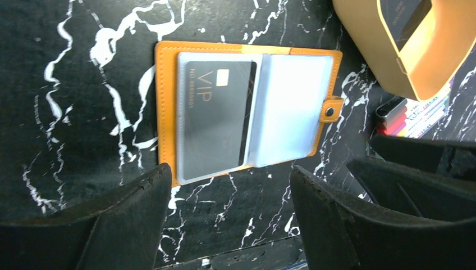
Query: A case fits the card holder at (247, 101) snugly. Would there be room to spare if the black credit card at (220, 81) were put in it instead? Answer in JSON.
Result: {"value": "yes"}
Query: If each were laid down on its own shelf, which would need the shorter shelf, the black credit card at (220, 81) or the card holder at (247, 101)? Answer in JSON.
Result: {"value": "the black credit card"}
